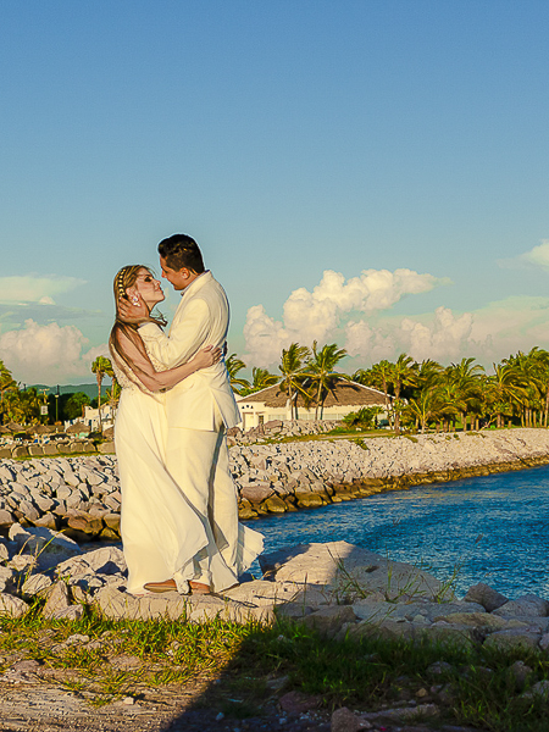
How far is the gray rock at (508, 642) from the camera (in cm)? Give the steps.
Endpoints: (484, 641), (538, 641)
Actual span ≈ 28.8 cm
Span in the image = 538 − 484 = 54 px
Focal length ≈ 760 px
Depth = focal length × actual span ÷ span in the image = 760 × 28.8 ÷ 54 = 405.3 cm
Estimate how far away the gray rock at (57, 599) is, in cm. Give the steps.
Endpoints: (62, 580), (49, 618)
Actual span ≈ 26.3 cm
Span in the image = √((62 − 49)² + (618 − 580)²) = 40 px
Depth = focal length × actual span ÷ span in the image = 760 × 26.3 ÷ 40 = 499.7 cm
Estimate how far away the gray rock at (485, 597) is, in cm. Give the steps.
Endpoints: (468, 589), (502, 605)
Actual span ≈ 32.5 cm
Span in the image = √((502 − 468)² + (605 − 589)²) = 38 px
Depth = focal length × actual span ÷ span in the image = 760 × 32.5 ÷ 38 = 650.0 cm
